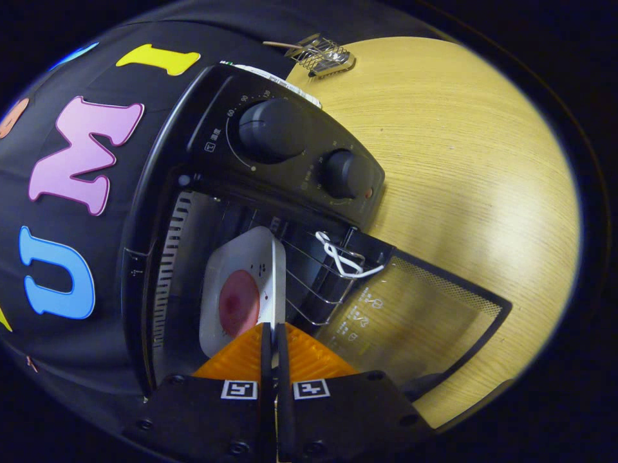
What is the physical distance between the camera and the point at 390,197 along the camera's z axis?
20.7 cm

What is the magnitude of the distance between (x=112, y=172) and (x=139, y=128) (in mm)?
158

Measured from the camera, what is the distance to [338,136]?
134 mm

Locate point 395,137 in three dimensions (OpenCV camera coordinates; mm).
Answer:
(108, -128, 214)

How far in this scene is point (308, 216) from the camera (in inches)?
5.58

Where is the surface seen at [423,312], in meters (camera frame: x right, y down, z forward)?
(0.103, 0.078, 0.151)

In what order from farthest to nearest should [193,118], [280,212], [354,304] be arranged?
[354,304] > [280,212] > [193,118]

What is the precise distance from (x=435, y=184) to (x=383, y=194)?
5.9 cm

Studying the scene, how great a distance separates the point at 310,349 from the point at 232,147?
0.420 ft

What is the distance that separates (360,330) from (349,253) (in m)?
0.092

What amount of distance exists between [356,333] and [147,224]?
207 millimetres

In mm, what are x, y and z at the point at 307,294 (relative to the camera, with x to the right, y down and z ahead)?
(0, 74, 211)

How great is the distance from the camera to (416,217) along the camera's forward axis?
18.3 cm

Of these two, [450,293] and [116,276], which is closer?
[450,293]

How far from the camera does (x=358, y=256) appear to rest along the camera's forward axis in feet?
0.575

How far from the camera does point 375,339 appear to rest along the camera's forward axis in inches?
6.74

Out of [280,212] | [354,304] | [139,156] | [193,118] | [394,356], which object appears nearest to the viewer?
[193,118]

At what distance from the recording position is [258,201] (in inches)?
4.38

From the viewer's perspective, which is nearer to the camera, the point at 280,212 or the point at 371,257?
the point at 280,212

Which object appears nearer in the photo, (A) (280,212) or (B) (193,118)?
(B) (193,118)

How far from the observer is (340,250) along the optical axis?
18.0cm

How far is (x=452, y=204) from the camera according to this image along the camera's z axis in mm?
158

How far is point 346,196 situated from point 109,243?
23.19 inches
